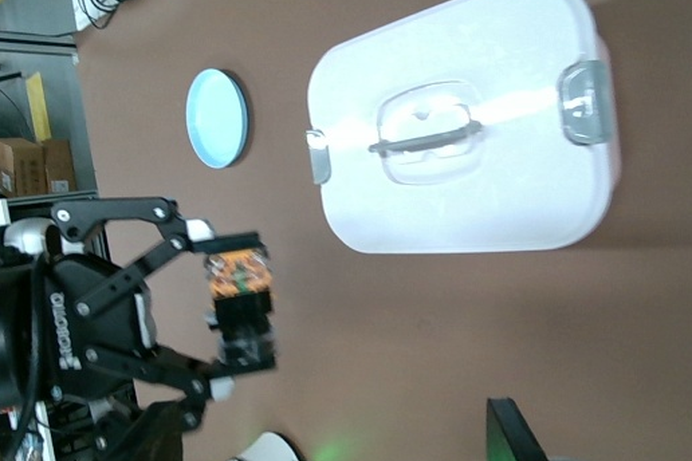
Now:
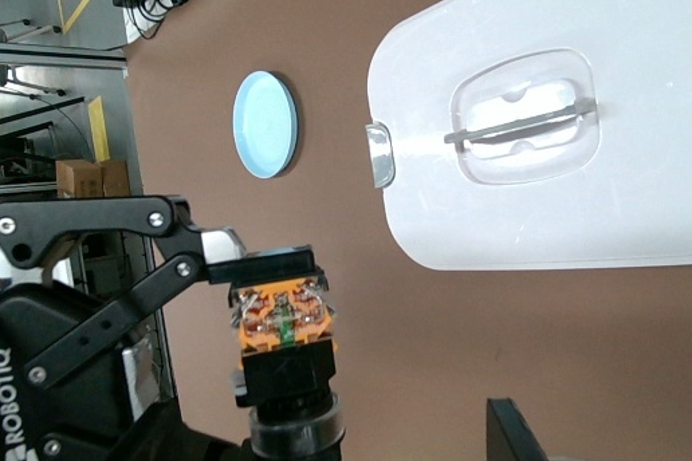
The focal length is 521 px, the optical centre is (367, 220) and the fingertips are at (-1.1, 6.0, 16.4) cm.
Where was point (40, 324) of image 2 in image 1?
[83, 278]
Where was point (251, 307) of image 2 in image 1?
[218, 267]
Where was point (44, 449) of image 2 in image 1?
[86, 355]
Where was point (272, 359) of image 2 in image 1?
[233, 302]
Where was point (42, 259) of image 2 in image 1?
[85, 237]
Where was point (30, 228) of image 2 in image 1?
[79, 217]
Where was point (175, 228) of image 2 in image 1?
[171, 218]
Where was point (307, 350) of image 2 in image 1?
[256, 296]
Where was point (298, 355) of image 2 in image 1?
[250, 299]
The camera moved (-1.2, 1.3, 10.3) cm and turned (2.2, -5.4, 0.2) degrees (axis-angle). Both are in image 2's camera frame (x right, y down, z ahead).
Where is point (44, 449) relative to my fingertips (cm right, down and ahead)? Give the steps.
Same point in image 1: (86, 355)
Lens distortion: small
Without the rotation = (86, 355) rotated by (-2.2, 5.4, -0.2) degrees = (144, 371)
Disparity in x = 144 − 44 = 100 px
Pixels from centre = 144 − 367 = -223 px
Depth = (focal length × move right − pixels from centre × move ahead) ÷ disparity = (521 × (-1.2) − (-223) × 10.3) ÷ 100 = (-625.2 − (-2296.9)) ÷ 100 = 1671.7 ÷ 100 = 16.7 cm
Right of the camera ≈ -10.5 cm
Down from the camera ≈ 7.5 cm
From the fingertips = (right, down, depth) − fingertips = (-10.5, 7.5, 16.7) − (-1.1, 6.0, 16.4) = (-9.4, 1.5, 0.3) cm
Would closing now pinch that exact spot? no
